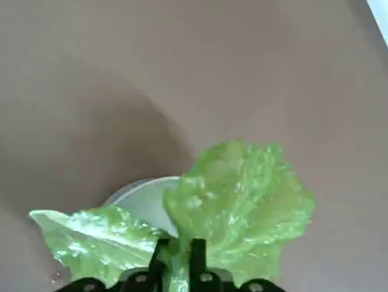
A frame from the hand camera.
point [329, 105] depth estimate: 0.311 metres
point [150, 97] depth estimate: 0.223 metres
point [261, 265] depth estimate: 0.155 metres
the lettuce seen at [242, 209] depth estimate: 0.151 metres
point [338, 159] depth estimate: 0.329 metres
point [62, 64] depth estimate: 0.195 metres
